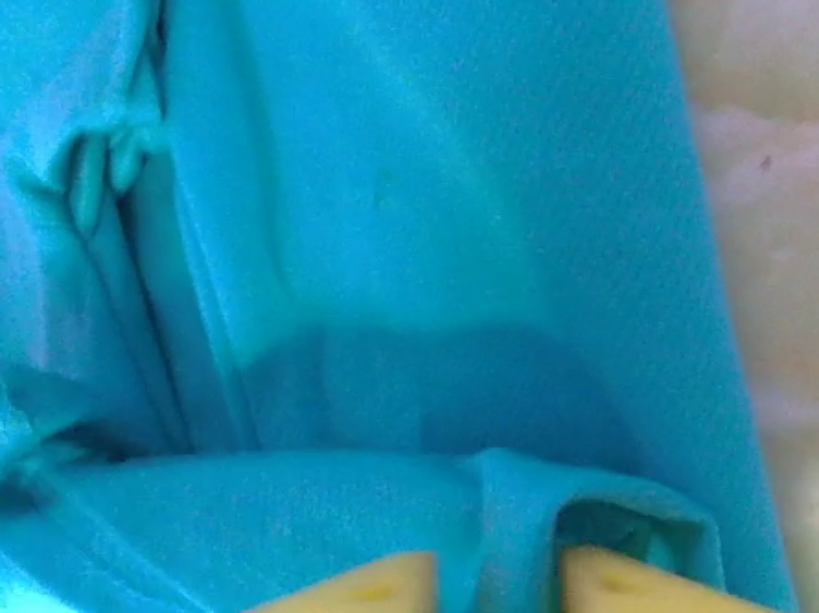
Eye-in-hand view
How far do the fingertips need to slide left or right to match up with the smooth teal cloth located at (297, 161)? Use a full sentence.
Answer: To line the gripper up with the smooth teal cloth located at (297, 161), it needs to move 3.7 centimeters left.
by how far is the smooth teal cloth located at (297, 161) above or below the gripper axis in the wrist cam image
Use a full sentence.
Answer: In the gripper frame, the vertical correction needed to align with the smooth teal cloth located at (297, 161) is 3.9 centimeters up.
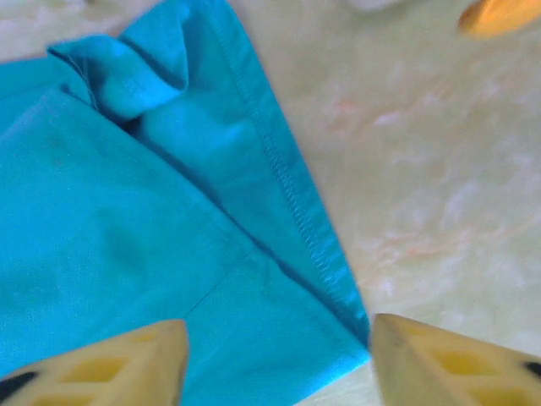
How far do the fingertips need to slide left or right to match up with the teal t-shirt located at (161, 199)? Use a full sentence.
Answer: To line the gripper up with the teal t-shirt located at (161, 199), it needs to move 6.3 centimeters left.
by how far is the yellow-orange garment located at (487, 19) above or below the gripper axis in the wrist cam image
Use a full sentence.
Answer: In the gripper frame, the vertical correction needed to align with the yellow-orange garment located at (487, 19) is 8.0 centimeters up.
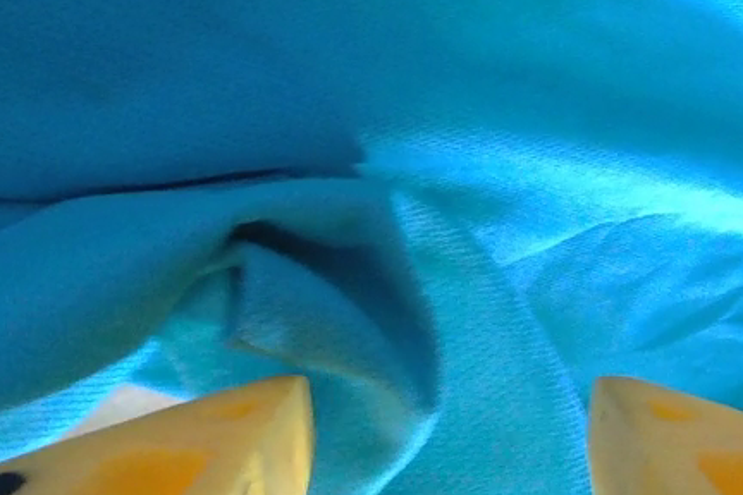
by how far is the teal cloth located at (449, 83) above or below the gripper axis in the wrist cam image
Use a full sentence.
Answer: In the gripper frame, the vertical correction needed to align with the teal cloth located at (449, 83) is 1.6 centimeters up.
